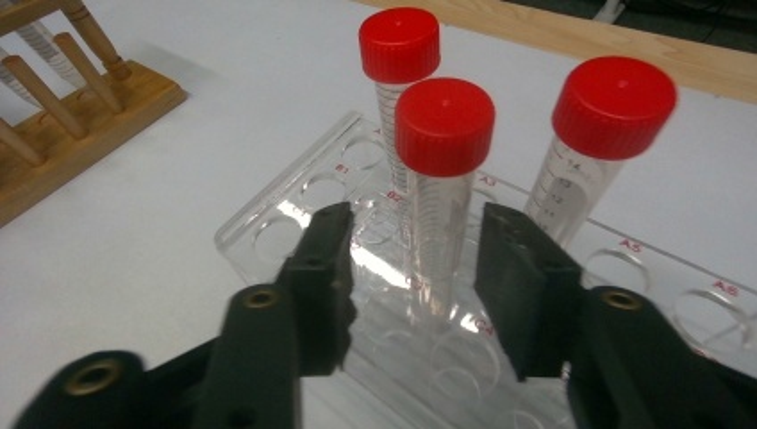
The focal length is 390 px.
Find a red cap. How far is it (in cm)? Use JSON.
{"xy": [616, 102], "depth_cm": 7.3}
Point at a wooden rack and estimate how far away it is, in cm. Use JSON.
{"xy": [84, 124], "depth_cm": 27.0}
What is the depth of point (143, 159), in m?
0.27
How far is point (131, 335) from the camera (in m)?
0.19
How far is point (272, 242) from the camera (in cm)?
13.2
